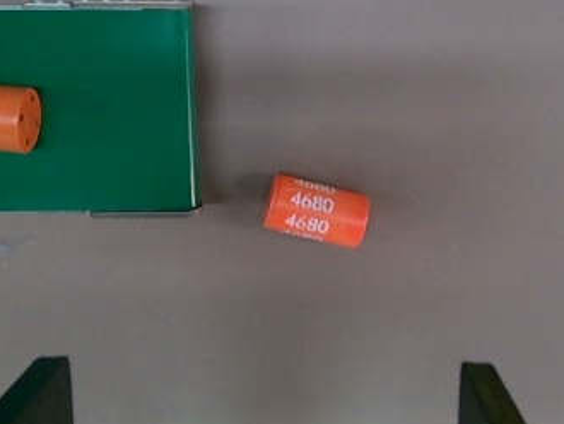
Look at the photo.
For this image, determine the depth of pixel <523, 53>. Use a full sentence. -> From where the picture was taken, pixel <523, 53> is about 52.5 cm away.
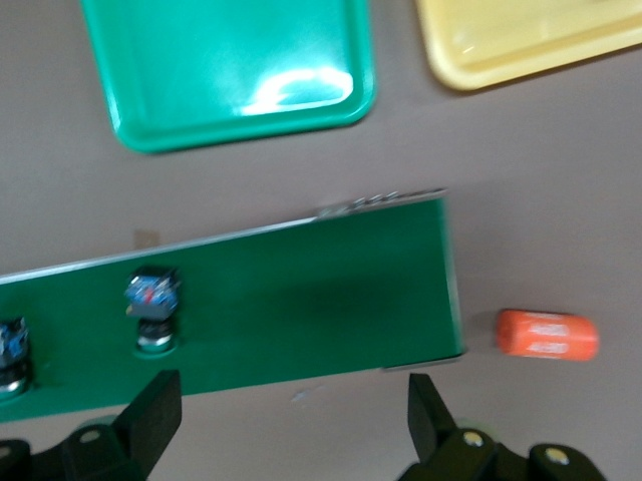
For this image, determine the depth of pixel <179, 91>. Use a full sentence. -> From where the picture was taken, pixel <179, 91> is about 38.2 cm away.
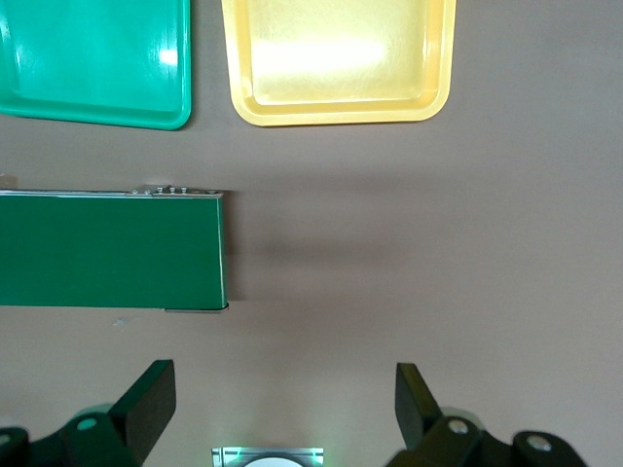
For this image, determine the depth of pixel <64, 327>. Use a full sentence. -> From where the picture was taken, pixel <64, 327> is about 58.4 cm away.
